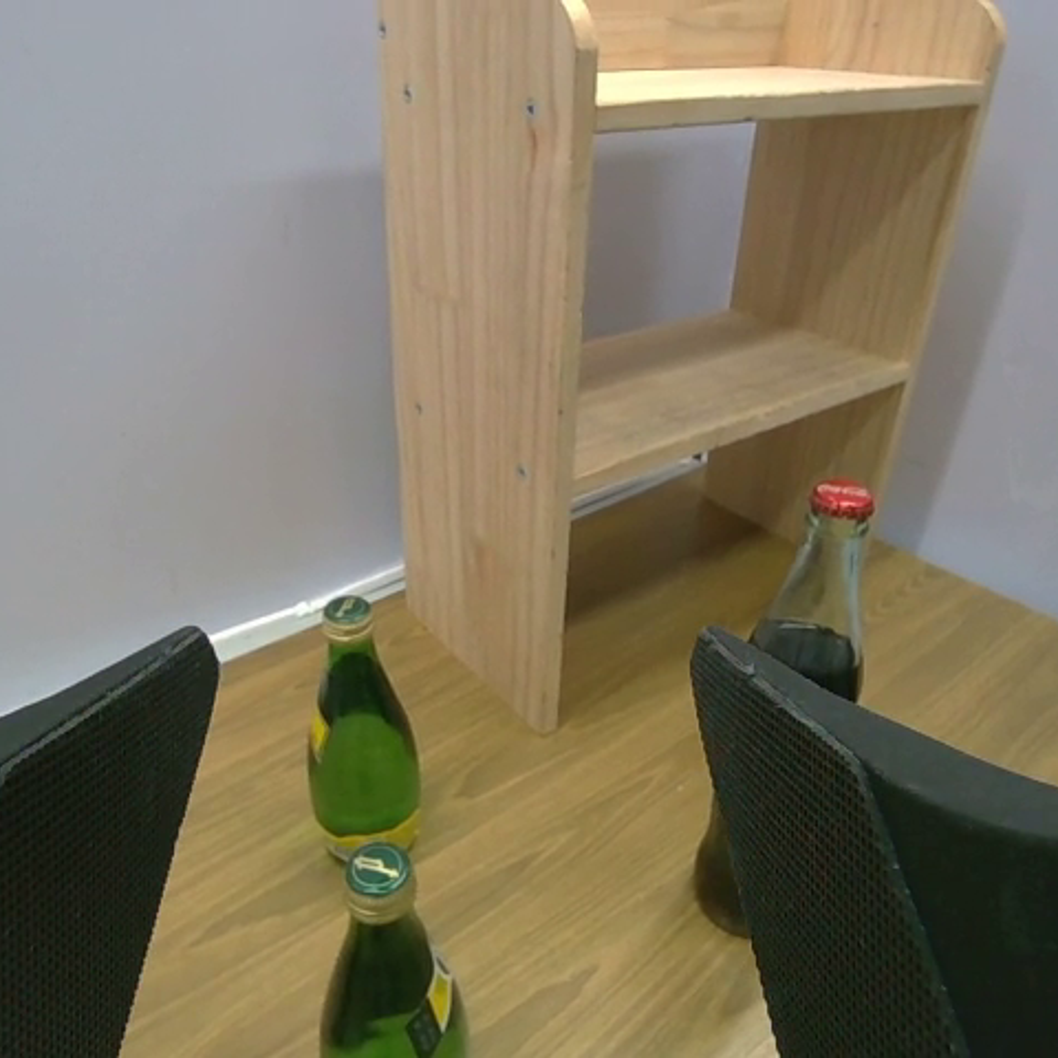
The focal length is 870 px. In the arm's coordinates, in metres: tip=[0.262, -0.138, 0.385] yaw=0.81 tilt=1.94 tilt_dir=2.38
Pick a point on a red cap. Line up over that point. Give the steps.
Red cap: at (838, 497)
Going straight down, the gripper lands: below the picture
Gap right in the picture ≈ 0.163 m
Gap up in the picture ≈ 0.222 m
Picture right, in the arm's axes = (cos(yaw), sin(yaw)) = (cos(0.81), sin(0.81)) = (0.689, 0.724)
Picture up, in the arm's axes = (-sin(yaw), cos(yaw)) = (-0.724, 0.689)
Move = gap right × picture right + gap up × picture up = 0.163 × (0.689, 0.724) + 0.222 × (-0.724, 0.689) = (-0.048, 0.271) m
New position = tip + move = (0.262, -0.138) + (-0.048, 0.271) = (0.214, 0.133) m
Length of the move = √((-0.048)² + 0.271²) = 0.275 m
Lined up before moving (within 0.02 m)? 0.275 ≥ 0.02, so no
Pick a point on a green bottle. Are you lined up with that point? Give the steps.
Green bottle: at (362, 761)
Going straight down, the gripper lands: below the picture
Gap right in the picture ≈ -0.067 m
Gap up in the picture ≈ 0.256 m
Picture right, in the arm's axes = (cos(yaw), sin(yaw)) = (cos(0.81), sin(0.81)) = (0.689, 0.724)
Picture up, in the arm's axes = (-sin(yaw), cos(yaw)) = (-0.724, 0.689)
Move = gap right × picture right + gap up × picture up = -0.067 × (0.689, 0.724) + 0.256 × (-0.724, 0.689) = (-0.232, 0.128) m
New position = tip + move = (0.262, -0.138) + (-0.232, 0.128) = (0.030, -0.010) m
Length of the move = √((-0.232)² + 0.128²) = 0.265 m
Lined up (within 0.02 m)? 0.265 ≥ 0.02, so no
